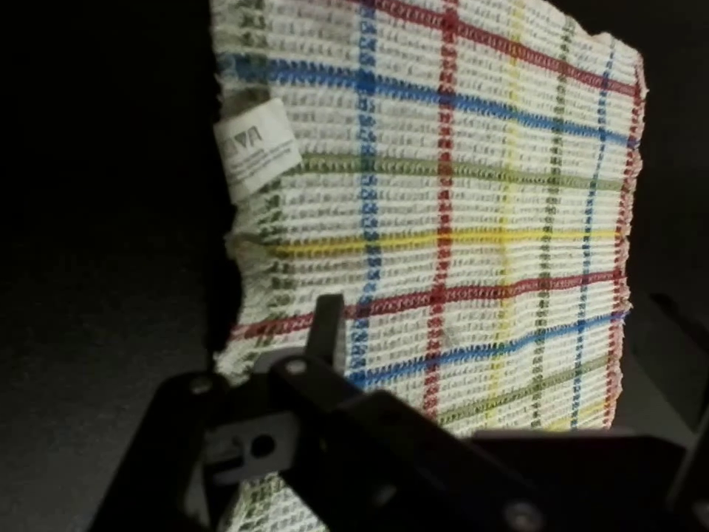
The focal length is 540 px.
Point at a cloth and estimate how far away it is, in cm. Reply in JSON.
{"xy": [447, 215], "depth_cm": 23.0}
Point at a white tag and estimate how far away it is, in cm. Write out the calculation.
Pixel: (257, 142)
Edge pixels: (245, 112), (268, 181)
Size in pixels = √((268 - 245)² + (181 - 112)²) = 73 px
Actual size ≈ 2.1 cm
Depth = focal length × actual size / size in pixels = 540 × 2.1 / 73 = 15.5 cm
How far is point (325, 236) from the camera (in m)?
0.19
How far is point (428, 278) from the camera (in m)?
0.23
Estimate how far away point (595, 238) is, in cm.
31.8
